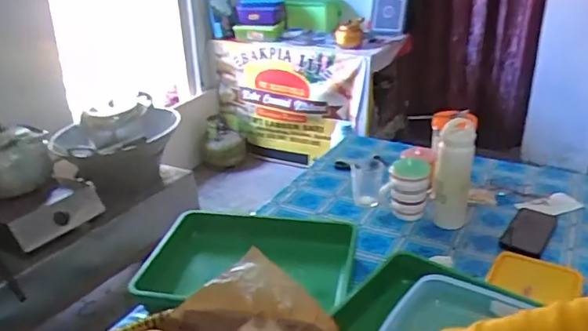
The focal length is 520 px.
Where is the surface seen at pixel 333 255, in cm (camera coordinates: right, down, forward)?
(7.3, 16.5, 95.2)

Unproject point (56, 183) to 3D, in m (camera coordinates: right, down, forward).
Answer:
(-0.732, 0.057, 1.601)

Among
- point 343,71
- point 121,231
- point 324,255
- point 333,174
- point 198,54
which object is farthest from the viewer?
point 198,54

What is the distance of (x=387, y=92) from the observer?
2.58m

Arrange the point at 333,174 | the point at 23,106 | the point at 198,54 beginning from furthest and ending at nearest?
the point at 198,54 → the point at 23,106 → the point at 333,174

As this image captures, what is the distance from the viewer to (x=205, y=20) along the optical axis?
2682 mm

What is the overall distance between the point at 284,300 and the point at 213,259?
378mm

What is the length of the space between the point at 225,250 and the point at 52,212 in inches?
27.73

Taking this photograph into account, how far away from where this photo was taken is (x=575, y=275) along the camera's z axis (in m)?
0.89

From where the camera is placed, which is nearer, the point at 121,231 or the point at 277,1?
the point at 121,231

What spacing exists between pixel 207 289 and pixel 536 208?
76.1cm

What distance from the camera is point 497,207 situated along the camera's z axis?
3.595 ft

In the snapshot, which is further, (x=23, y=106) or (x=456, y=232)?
(x=23, y=106)

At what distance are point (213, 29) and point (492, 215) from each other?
200.3cm

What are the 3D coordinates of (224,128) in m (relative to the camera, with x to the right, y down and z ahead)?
(-0.380, -0.204, 2.845)

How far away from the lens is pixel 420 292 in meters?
0.78

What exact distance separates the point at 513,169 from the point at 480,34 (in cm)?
168.4

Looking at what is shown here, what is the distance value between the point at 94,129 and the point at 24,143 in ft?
0.66

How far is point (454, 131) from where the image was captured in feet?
3.21

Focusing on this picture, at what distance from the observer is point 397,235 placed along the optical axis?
1.03 m

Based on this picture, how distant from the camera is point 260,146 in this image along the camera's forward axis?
9.492 ft

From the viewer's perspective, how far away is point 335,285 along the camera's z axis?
91.2 centimetres

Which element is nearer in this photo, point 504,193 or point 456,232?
point 456,232
